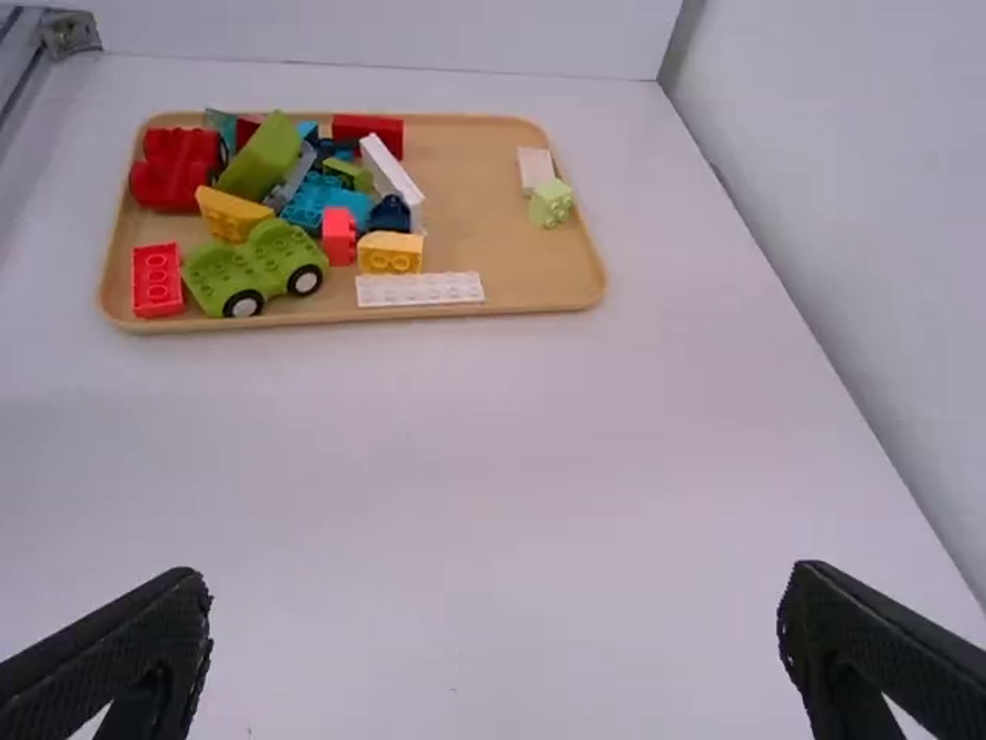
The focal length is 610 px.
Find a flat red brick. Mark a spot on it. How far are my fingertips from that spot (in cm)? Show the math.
Where the fingertips would meet: at (499, 598), depth: about 9.5 cm
Flat red brick: at (159, 278), depth: about 43.2 cm
Ahead = object depth - fingertip depth = 43.2 - 9.5 = 33.7 cm
Right of the fingertips: about -24.2 cm
Down from the fingertips: about -10.6 cm
Distance = sqrt(ahead^2 + right^2 + down^2) = sqrt(33.7^2 + (-24.2)^2 + (-10.6)^2) = 42.8 cm
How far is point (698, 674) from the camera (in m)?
0.331
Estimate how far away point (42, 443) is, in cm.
35.6
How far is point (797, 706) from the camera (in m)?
0.328
